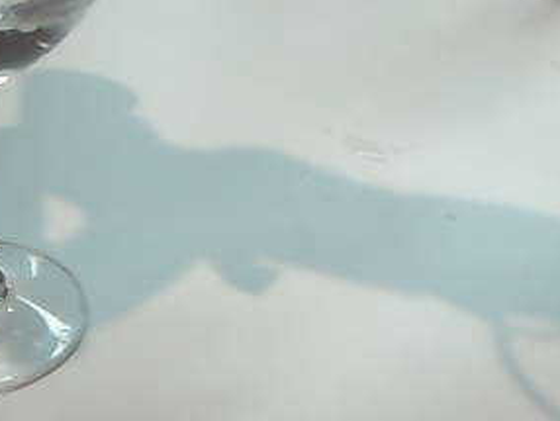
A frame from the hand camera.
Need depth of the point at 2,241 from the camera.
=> That's 33.2 centimetres.
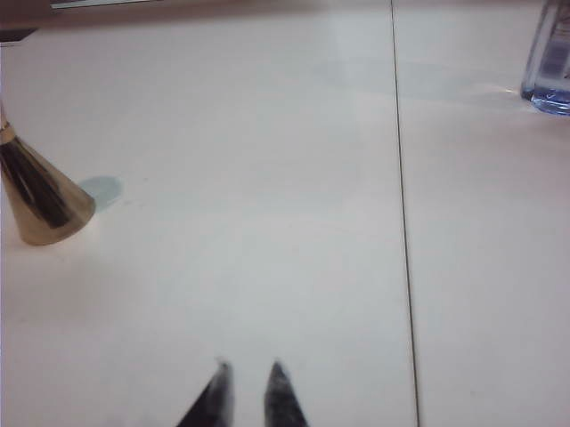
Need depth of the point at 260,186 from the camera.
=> That's 29.0 centimetres.
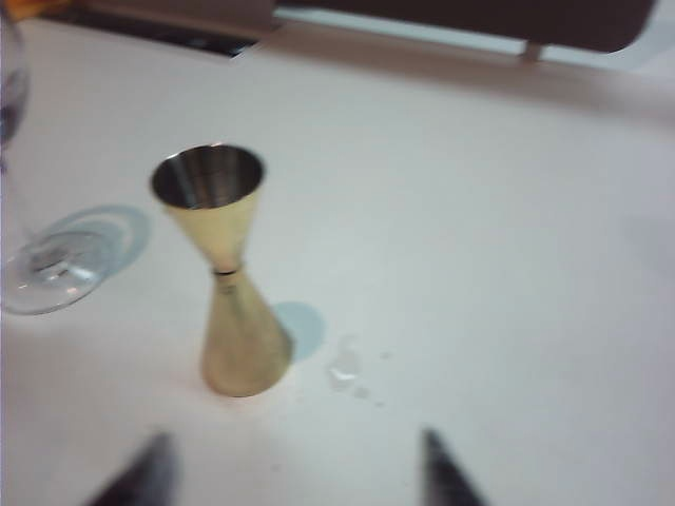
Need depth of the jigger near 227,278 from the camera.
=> That's 21.8 centimetres.
